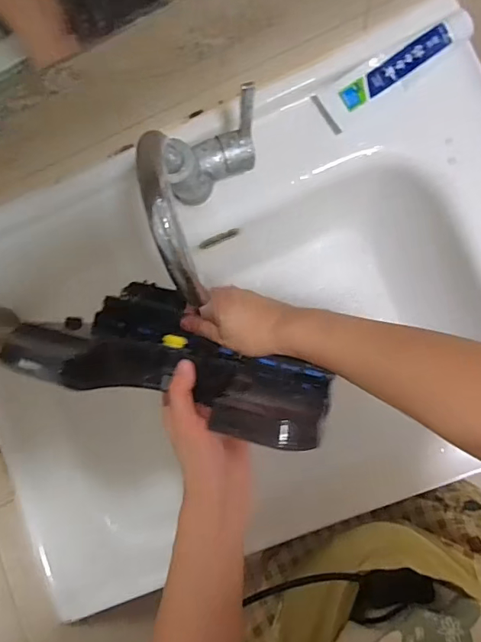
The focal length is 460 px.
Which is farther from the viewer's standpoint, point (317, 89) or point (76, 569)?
point (76, 569)

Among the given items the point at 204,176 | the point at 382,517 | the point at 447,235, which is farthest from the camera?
the point at 382,517

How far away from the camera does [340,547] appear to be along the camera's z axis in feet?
1.504

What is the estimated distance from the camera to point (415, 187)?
54.3cm

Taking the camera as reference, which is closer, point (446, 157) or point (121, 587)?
point (446, 157)

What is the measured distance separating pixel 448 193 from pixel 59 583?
0.660 meters

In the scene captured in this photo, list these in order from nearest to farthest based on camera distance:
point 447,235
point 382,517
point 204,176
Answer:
point 204,176 → point 447,235 → point 382,517

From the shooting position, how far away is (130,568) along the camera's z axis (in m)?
0.631

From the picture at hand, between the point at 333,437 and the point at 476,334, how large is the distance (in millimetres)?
213

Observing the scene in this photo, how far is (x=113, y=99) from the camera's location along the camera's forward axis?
493mm

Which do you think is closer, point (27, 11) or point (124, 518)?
point (27, 11)

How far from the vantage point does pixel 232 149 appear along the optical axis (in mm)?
483

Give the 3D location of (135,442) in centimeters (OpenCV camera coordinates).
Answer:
(-13.5, 15.5, 58.8)

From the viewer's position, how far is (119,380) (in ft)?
1.260

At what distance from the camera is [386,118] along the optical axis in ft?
1.717

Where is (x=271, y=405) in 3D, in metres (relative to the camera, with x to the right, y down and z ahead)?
(0.021, 0.058, 0.313)

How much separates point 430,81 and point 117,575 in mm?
720

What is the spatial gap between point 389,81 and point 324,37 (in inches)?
3.49

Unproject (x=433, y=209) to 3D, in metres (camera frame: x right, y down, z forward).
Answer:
(0.227, -0.131, 0.542)

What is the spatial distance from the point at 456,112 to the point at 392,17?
12.8 centimetres

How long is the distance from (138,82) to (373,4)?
25.6cm

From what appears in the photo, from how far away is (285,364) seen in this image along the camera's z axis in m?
0.434

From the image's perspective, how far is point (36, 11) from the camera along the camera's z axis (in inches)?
16.92
